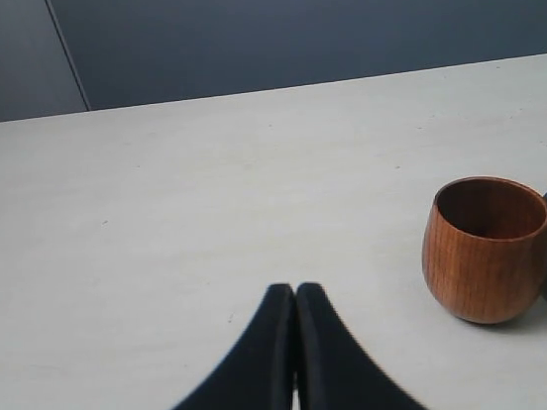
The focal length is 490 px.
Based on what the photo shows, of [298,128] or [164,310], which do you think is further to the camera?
[298,128]

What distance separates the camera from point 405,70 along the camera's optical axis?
89.2cm

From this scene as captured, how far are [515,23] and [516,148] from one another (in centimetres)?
47.3

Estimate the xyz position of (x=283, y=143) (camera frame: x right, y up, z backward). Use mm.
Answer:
(12, 71, -553)

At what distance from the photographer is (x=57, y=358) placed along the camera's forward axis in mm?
346

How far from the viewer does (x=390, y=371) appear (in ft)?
1.008

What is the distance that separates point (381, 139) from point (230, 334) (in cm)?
29.2

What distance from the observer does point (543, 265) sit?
11.53 inches

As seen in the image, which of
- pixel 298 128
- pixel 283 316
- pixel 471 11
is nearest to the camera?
pixel 283 316

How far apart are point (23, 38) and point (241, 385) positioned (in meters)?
0.916

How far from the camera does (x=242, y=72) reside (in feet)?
2.942

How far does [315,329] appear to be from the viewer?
0.302 feet

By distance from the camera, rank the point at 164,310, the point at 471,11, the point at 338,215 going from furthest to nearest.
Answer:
the point at 471,11, the point at 338,215, the point at 164,310

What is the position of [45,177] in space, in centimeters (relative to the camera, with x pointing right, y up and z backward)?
(-25.0, 3.0, -54.7)

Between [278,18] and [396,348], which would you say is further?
[278,18]

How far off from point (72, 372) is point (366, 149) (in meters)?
0.346

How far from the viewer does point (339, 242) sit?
1.341 feet

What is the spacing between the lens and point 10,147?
617mm

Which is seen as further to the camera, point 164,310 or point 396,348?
point 164,310

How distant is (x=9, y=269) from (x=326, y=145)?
1.075ft

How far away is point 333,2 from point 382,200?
1.651 feet

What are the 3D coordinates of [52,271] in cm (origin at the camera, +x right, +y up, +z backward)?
(-18.5, -5.6, -42.0)

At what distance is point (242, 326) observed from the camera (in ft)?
1.147
